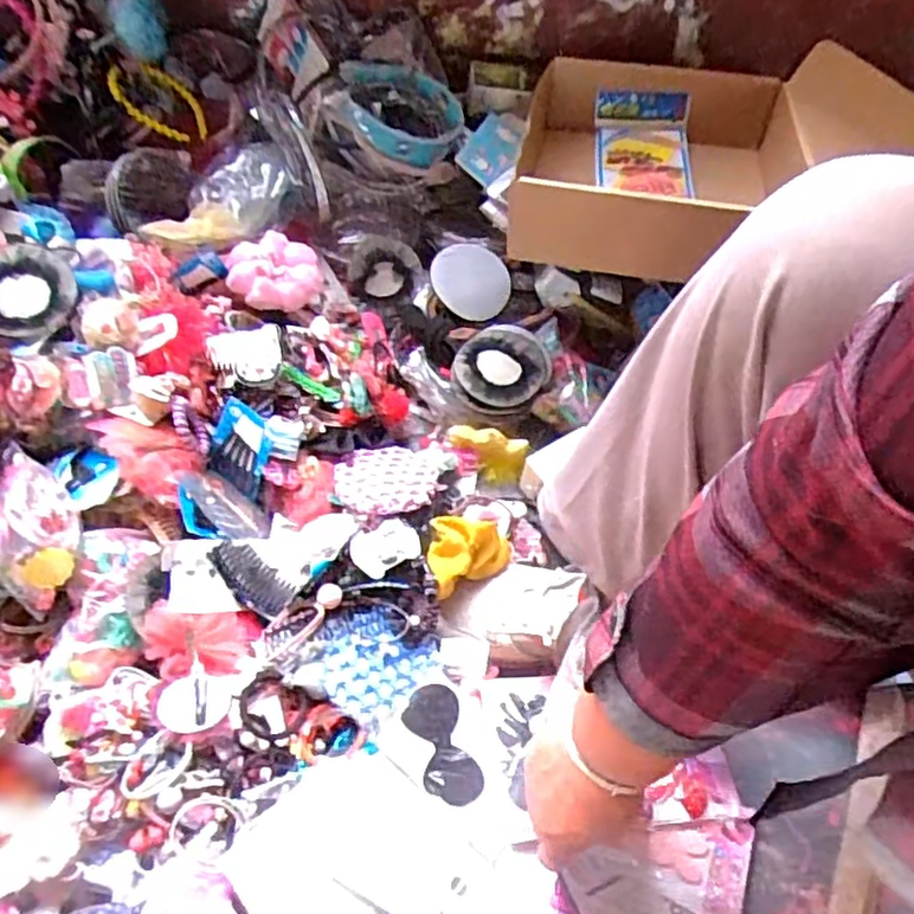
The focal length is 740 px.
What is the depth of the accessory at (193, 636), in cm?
60.8
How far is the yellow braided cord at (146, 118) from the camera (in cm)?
98.8
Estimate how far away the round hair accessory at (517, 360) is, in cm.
78.5
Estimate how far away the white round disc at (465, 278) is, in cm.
83.5
